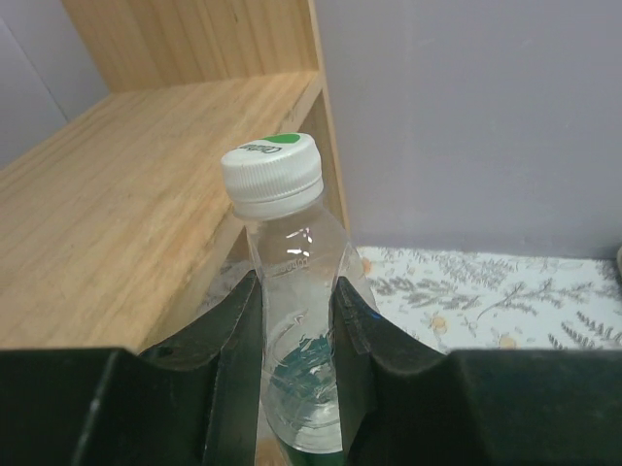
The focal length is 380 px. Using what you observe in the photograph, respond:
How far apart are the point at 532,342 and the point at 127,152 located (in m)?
0.344

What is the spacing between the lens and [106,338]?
128mm

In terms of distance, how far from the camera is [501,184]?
0.364m

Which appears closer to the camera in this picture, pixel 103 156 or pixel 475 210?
pixel 103 156

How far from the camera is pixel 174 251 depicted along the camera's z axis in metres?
0.156

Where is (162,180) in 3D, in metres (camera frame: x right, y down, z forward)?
(-0.075, -0.030, 0.203)

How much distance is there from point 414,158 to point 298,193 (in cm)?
27.9

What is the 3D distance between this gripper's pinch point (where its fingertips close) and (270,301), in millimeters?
20

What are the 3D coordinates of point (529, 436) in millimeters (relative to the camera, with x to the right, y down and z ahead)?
(18, 16, 29)

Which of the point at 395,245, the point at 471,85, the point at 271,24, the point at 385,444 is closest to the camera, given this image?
the point at 385,444

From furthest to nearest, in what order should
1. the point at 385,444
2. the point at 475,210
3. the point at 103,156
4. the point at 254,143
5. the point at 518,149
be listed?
the point at 475,210 → the point at 518,149 → the point at 103,156 → the point at 254,143 → the point at 385,444

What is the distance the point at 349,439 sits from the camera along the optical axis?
0.270 feet

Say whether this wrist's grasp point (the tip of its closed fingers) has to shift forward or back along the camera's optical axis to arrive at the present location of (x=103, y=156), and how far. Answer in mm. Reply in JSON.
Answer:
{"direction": "forward", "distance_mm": 91}

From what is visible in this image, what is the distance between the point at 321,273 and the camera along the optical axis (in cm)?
13.3

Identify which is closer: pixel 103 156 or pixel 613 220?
pixel 103 156

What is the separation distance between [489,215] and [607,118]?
125 mm

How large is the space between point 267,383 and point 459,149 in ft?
0.972

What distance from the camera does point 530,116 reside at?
31.7cm

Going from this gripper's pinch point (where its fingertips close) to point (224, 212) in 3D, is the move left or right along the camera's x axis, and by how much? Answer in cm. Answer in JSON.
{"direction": "left", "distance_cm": 3.3}

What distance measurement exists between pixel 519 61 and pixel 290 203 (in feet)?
0.895

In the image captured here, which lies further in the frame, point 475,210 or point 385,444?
point 475,210

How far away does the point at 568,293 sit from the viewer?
34.4 cm

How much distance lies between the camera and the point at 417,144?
0.359m

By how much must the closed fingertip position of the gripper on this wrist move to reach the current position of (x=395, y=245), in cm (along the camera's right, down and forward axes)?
(10.6, -0.8, 28.4)

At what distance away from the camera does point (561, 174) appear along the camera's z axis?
343 mm

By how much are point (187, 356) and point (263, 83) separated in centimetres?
25.3

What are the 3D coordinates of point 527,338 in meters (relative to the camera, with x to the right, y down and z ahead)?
(0.191, 0.087, 0.321)
